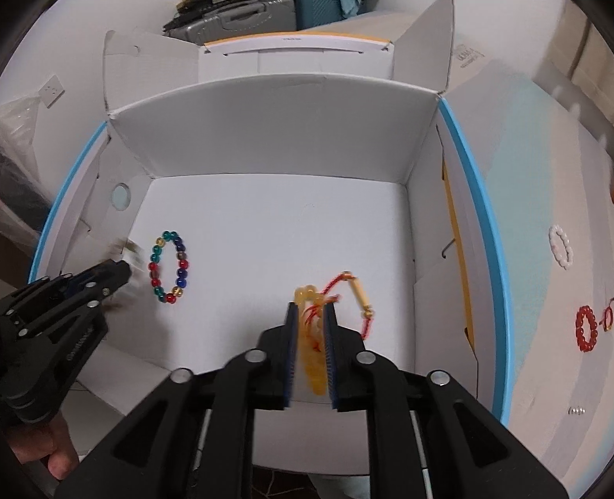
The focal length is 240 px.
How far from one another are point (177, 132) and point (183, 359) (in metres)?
0.223

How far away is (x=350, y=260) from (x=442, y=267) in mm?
85

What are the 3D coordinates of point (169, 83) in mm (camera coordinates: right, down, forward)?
(-211, -251, 256)

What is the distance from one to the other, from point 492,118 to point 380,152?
1.310ft

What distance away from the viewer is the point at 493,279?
0.087 m

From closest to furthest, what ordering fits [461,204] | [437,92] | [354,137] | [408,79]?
[461,204]
[437,92]
[354,137]
[408,79]

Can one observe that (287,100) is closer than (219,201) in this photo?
Yes

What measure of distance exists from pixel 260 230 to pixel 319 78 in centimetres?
14.8

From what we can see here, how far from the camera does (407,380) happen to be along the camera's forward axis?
6.6 cm

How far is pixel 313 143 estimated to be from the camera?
0.214 meters

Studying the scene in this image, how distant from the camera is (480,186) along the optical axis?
0.103 meters

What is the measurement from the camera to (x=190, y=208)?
0.248 metres

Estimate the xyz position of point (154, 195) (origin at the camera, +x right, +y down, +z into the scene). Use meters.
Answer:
(-0.198, -0.071, 0.262)

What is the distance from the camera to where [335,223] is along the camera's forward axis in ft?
0.751

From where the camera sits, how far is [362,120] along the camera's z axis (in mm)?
181

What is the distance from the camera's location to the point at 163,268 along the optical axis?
220 mm

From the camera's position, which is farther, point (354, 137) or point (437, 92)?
point (354, 137)

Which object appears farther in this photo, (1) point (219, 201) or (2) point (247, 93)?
(1) point (219, 201)

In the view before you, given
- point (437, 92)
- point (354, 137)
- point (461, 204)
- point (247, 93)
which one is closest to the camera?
point (461, 204)

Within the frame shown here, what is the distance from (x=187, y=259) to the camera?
0.222 meters

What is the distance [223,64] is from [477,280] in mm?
467

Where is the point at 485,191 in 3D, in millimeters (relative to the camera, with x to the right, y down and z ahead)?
(97, -32, 102)

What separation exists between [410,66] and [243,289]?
319 millimetres
